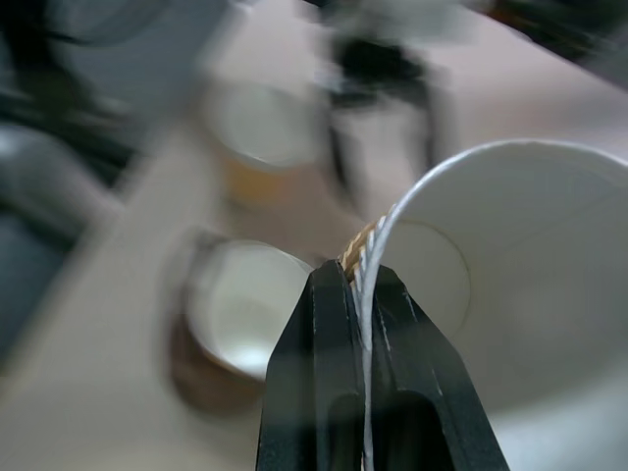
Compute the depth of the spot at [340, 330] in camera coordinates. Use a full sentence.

The estimated depth of the spot at [340, 330] from the camera is 6.4 centimeters.

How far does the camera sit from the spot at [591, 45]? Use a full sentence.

Seen from the camera, the spot at [591, 45] lies at a depth of 86.2 centimeters.

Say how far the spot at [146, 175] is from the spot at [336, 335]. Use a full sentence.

The real-world distance between the spot at [146, 175] and the spot at [336, 335] is approximately 30.9 centimeters.

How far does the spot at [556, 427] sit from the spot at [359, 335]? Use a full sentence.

The actual distance between the spot at [359, 335] and the spot at [556, 427] is close to 8.7 centimeters.

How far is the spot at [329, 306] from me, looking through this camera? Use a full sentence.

In this image, the depth of the spot at [329, 306] is roughly 6.9 centimeters.

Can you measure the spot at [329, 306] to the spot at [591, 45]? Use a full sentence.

Between the spot at [329, 306] and the spot at [591, 45], the distance is 110.9 centimeters.

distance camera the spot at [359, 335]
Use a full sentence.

The distance between the lens and the spot at [359, 335] is 6.7 centimeters.

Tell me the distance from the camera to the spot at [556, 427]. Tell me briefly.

The spot at [556, 427] sits 11.2 centimeters from the camera.

